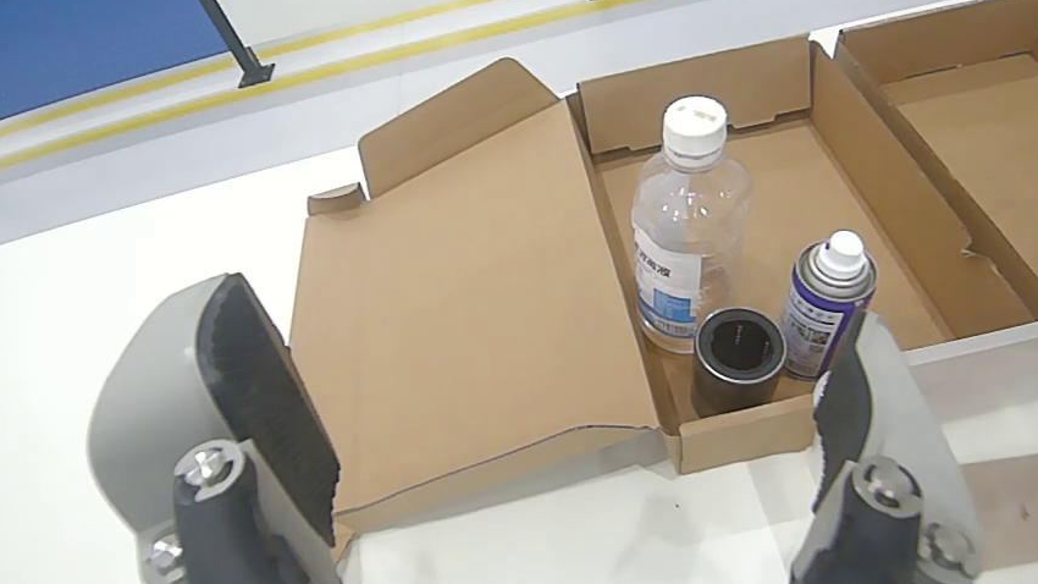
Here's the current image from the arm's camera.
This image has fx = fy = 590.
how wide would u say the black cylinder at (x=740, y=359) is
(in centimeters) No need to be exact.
5 centimeters
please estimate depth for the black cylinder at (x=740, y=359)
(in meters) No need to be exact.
Roughly 0.34 meters.
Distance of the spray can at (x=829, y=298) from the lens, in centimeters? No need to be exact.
31 centimeters from the camera.
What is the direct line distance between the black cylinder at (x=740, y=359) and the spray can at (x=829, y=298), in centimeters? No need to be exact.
6 centimeters or so.
